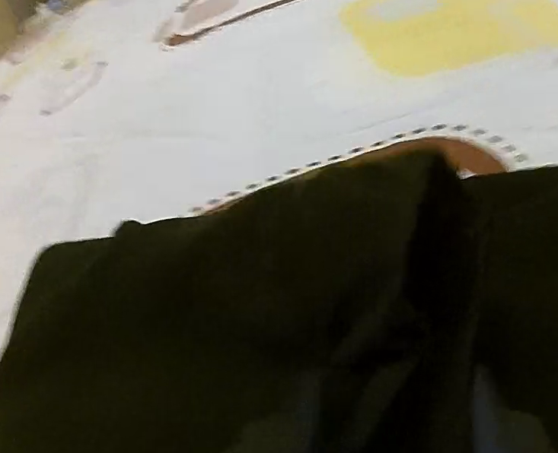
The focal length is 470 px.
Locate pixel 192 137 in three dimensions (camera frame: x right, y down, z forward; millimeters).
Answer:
(-69, -68, 354)

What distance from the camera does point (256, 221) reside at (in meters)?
0.179

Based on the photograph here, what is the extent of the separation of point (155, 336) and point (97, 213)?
19.3 cm

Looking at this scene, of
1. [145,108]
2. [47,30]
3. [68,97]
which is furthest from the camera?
[47,30]

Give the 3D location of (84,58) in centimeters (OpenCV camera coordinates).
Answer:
(-35.2, -28.9, 72.9)

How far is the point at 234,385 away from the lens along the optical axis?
150mm

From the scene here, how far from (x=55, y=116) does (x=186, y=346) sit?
0.518 meters

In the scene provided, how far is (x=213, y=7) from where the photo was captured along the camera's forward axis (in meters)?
0.608

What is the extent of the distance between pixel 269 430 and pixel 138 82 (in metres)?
0.487

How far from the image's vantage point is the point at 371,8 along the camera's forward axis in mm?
410

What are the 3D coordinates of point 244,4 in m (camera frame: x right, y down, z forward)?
(-0.058, -0.288, 0.561)

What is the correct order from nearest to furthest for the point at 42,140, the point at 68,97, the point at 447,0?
the point at 447,0
the point at 42,140
the point at 68,97

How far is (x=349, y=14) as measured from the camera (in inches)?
16.45

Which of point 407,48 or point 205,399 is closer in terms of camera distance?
point 205,399

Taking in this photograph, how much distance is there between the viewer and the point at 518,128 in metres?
0.231

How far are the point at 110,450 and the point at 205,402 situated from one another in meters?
0.045

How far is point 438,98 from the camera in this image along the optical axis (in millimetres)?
273

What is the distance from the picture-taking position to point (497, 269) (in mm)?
148

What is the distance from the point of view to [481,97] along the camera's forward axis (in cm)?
26.0

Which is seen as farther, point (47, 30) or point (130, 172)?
point (47, 30)

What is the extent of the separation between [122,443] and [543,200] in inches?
7.15

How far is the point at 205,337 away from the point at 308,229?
0.054 m

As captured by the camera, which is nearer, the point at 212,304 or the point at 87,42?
the point at 212,304
